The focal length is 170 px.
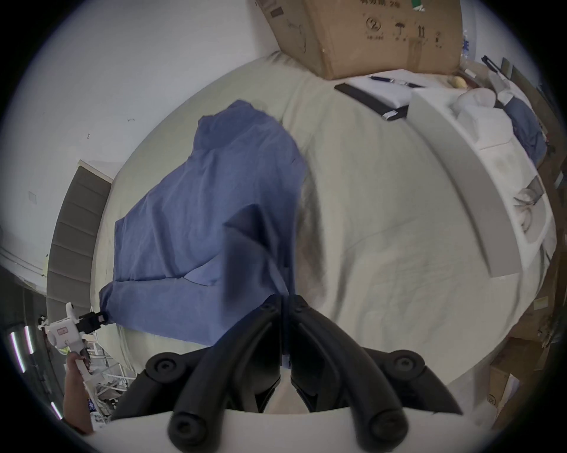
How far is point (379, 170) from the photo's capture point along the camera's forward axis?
0.627 ft

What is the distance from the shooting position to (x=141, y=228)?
33.0cm

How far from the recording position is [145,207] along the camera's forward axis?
13.51 inches

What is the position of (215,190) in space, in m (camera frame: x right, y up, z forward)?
(-0.114, 0.062, 0.264)

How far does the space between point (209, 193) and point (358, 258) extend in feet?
0.81

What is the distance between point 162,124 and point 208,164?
75.4 centimetres

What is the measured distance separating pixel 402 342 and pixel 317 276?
128mm

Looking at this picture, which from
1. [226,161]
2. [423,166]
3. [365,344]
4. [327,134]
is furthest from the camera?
[226,161]

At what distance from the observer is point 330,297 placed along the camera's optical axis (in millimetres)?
168

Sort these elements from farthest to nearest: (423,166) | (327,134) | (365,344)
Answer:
(327,134) > (423,166) > (365,344)

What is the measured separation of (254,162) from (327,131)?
128mm

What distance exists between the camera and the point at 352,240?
7.02 inches

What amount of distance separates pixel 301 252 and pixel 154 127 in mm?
1167

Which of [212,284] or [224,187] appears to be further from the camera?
[224,187]

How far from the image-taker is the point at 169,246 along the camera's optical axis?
267mm

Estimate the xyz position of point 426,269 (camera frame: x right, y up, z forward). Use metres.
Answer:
(0.159, -0.047, 0.138)

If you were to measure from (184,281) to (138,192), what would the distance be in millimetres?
440

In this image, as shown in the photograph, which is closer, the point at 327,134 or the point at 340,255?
the point at 340,255

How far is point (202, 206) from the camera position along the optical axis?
26.1 centimetres

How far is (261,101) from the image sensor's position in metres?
0.34

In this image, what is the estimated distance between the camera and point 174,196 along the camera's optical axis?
0.31m

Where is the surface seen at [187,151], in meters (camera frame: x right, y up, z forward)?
(-0.251, 0.197, 0.367)

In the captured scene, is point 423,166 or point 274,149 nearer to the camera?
point 423,166
